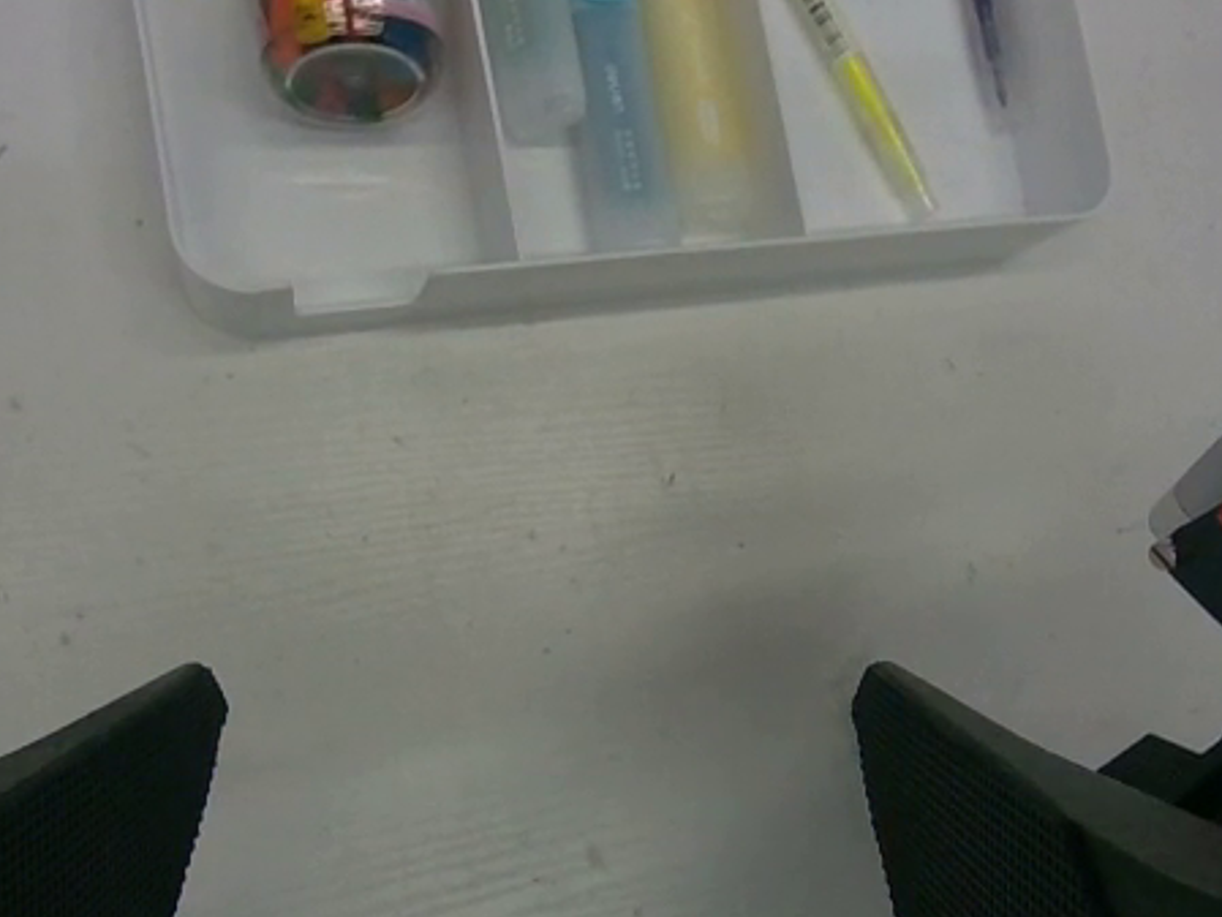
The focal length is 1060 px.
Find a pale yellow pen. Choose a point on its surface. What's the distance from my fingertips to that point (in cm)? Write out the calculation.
Where the fingertips would meet: at (524, 742), depth ≈ 14.8 cm
Pale yellow pen: at (695, 88), depth ≈ 29.5 cm
Ahead = object depth - fingertip depth = 29.5 - 14.8 = 14.7 cm
Right of the fingertips ≈ 3.9 cm
Down from the fingertips ≈ -15.8 cm
Total distance = √(ahead² + right² + down²) = √(14.7² + 3.9² + (-15.8)²) = 21.9 cm
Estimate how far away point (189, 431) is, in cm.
26.3
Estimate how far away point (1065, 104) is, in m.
0.318
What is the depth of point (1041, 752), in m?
0.108
